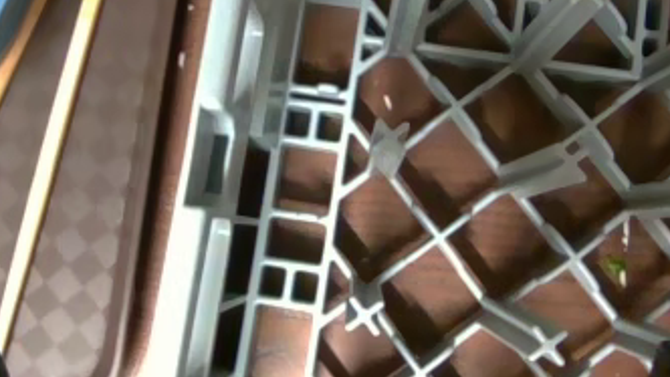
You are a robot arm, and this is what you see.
Question: What is the depth value of the spot at pixel x=227, y=242 in cm? No need to be exact.
Answer: 22 cm.

Question: How far is the spot at pixel x=319, y=148 from me, looking through this camera in cm? No need to be exact.
Answer: 27 cm.

Question: Find the depth of the spot at pixel x=148, y=232. (Unit: cm) No need to be exact.
Answer: 29 cm.

Question: Let me know the depth of the spot at pixel x=555, y=85. (Unit: cm) No need to be exact.
Answer: 28 cm.

Question: Is distance camera to the spot at pixel x=122, y=150 smaller than 20 cm?
Answer: No.

